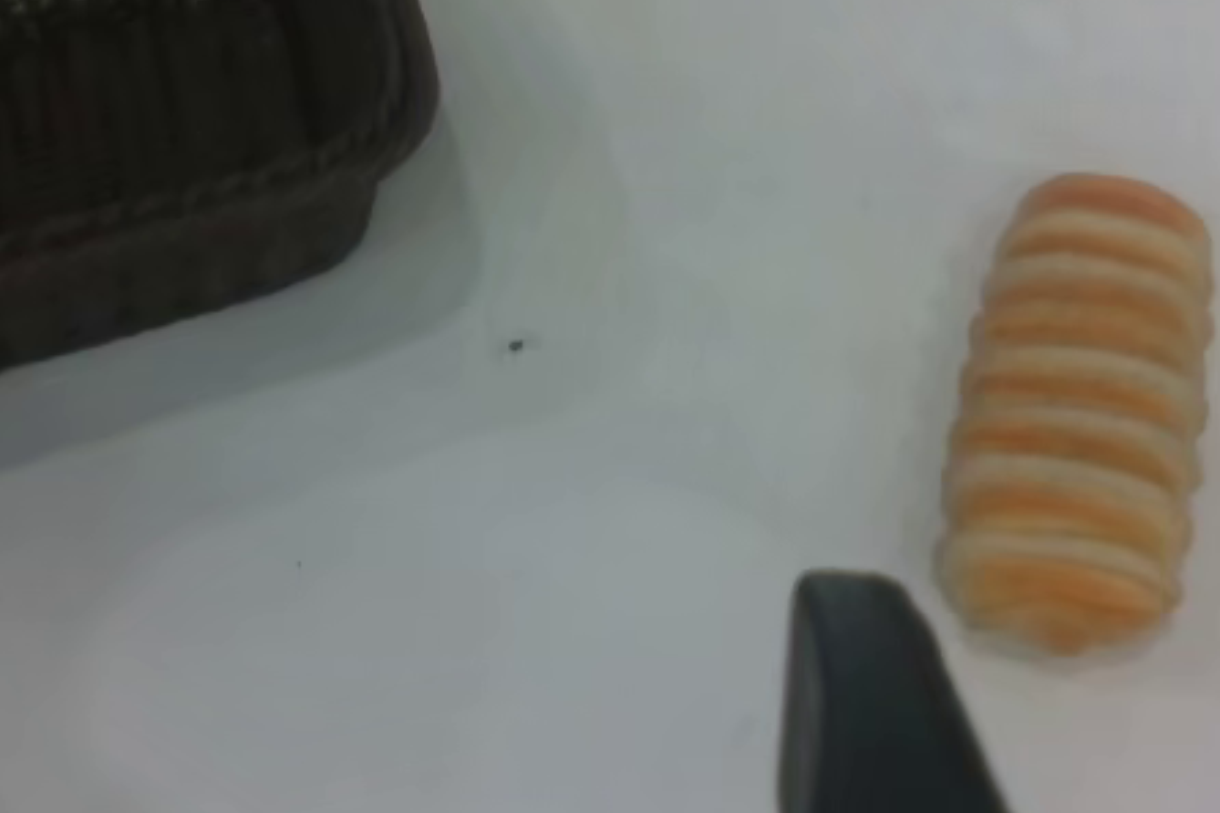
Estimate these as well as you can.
Q: How big is the bread located at (1070, 466) along its longest side? Use mm.
A: 137 millimeters
